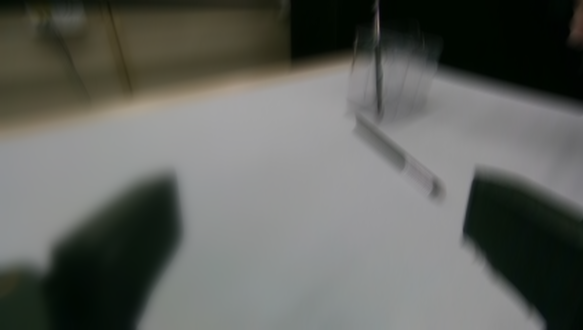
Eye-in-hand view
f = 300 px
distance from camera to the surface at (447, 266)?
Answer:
21.0 cm
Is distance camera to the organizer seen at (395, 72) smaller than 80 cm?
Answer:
yes
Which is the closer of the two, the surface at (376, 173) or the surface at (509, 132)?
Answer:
the surface at (376, 173)
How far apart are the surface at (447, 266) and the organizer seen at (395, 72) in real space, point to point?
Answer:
24.6 cm
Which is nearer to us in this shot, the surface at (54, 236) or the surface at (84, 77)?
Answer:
the surface at (54, 236)
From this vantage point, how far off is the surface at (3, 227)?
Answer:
21.8 cm
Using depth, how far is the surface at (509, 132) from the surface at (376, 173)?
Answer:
22.7 cm
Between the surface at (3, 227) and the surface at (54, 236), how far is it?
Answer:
4.1 cm
